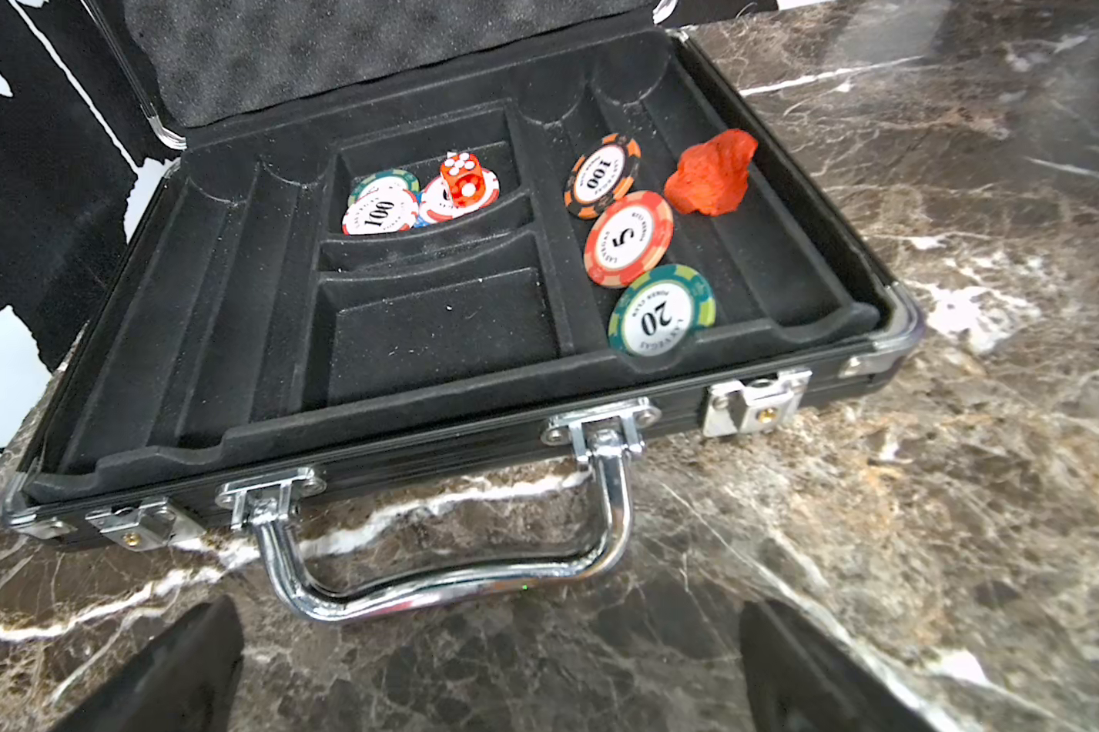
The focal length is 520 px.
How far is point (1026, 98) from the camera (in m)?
0.241
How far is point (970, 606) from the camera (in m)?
0.133
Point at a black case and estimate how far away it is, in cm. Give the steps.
Location: (296, 364)
Edges: (10, 526), (773, 135)
Apparent size = √((773 - 10)² + (526 - 135)²) = 857 px
Real size ≈ 30.3 cm
Distance = focal length × real size / apparent size = 520 × 30.3 / 857 = 18.4 cm
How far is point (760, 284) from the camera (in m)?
0.186
